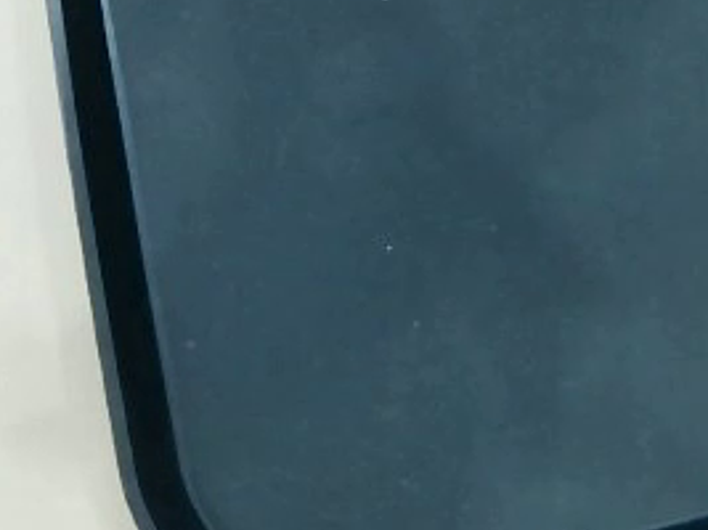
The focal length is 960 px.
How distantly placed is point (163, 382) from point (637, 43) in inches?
6.74

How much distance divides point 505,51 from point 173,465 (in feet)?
0.497

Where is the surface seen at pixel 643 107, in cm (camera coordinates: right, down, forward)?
(8.6, -4.7, 27.3)

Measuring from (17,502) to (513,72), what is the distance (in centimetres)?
19.0

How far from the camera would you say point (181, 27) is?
28.1 cm

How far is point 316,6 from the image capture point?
281mm

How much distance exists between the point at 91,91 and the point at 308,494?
130mm

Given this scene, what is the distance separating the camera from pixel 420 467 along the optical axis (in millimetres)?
252

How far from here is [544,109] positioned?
27.3 centimetres

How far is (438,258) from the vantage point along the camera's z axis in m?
0.264

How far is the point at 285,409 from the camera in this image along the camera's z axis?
0.839ft

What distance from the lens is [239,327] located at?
26.1 cm

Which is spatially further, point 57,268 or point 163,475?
point 57,268

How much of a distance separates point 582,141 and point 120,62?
138mm

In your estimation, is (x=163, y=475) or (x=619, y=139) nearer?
(x=163, y=475)

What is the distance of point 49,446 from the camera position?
10.22 inches

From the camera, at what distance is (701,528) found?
0.246m

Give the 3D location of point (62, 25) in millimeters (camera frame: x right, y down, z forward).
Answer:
(-85, -72, 268)

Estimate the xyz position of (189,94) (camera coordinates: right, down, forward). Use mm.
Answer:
(-48, -50, 276)

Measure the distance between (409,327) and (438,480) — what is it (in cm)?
4.2
